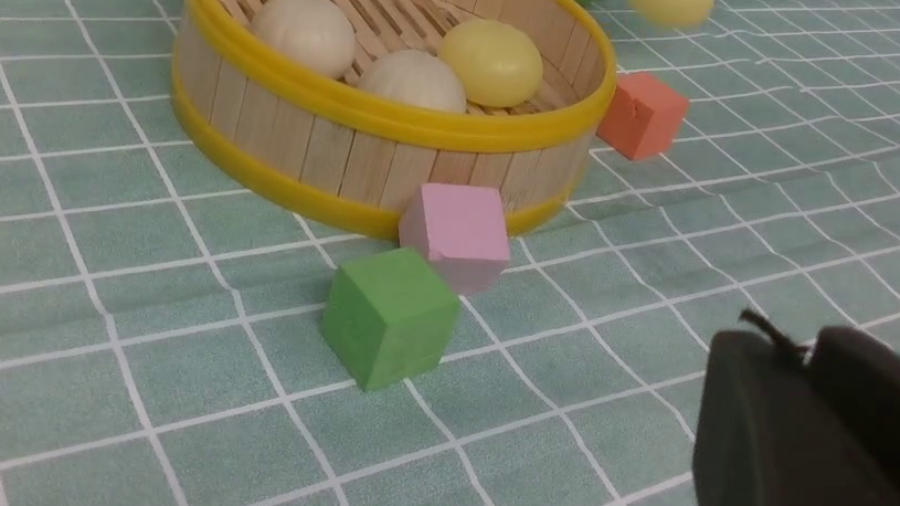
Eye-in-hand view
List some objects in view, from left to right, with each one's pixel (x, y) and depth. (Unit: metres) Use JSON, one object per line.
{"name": "green cube", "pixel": [389, 317], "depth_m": 0.348}
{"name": "white ball", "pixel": [410, 76], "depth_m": 0.444}
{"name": "pink cube", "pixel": [459, 230], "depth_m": 0.401}
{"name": "orange cube", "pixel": [645, 115], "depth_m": 0.549}

